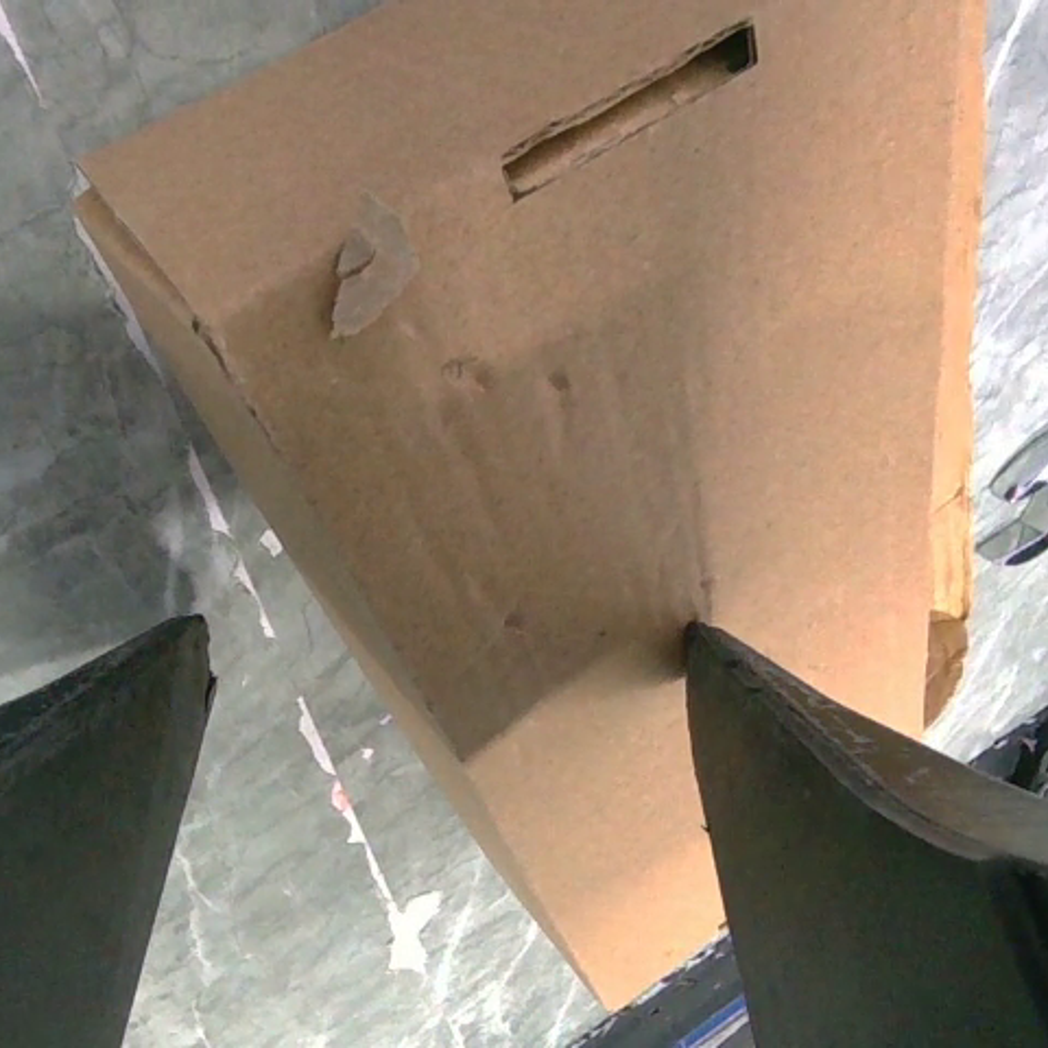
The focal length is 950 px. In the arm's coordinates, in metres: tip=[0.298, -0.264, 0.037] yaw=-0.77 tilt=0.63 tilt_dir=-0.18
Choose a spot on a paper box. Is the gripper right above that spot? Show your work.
Paper box: pixel (586, 374)
Going straight down, the gripper lands at: (443, 640)
Error right in the image ≈ 0.005 m
Error up in the image ≈ 0.052 m
Image right, in the arm's axes = (cos(yaw), sin(yaw)) = (cos(-0.77), sin(-0.77)) = (0.718, -0.696)
Image up, in the arm's axes = (-sin(yaw), cos(yaw)) = (0.696, 0.718)
Move = error right × image right + error up × image up = 0.005 × (0.718, -0.696) + 0.052 × (0.696, 0.718) = (0.040, 0.034) m
Goal = tip + move = (0.298, -0.264) + (0.040, 0.034) = (0.338, -0.230) m
Length of the move = √(0.040² + 0.034²) = 0.052 m
Lined up (within 0.02 m)? 0.052 ≥ 0.02, so no
